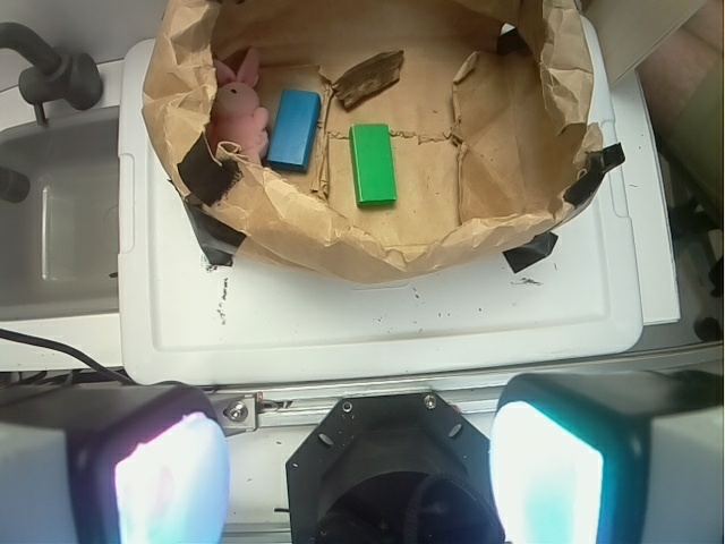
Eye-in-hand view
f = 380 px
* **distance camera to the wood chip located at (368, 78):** 0.293 meters
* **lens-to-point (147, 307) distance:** 0.291 meters
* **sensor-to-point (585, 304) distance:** 0.285 meters
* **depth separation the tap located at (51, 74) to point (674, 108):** 0.173 meters
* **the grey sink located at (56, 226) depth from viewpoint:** 0.318 meters
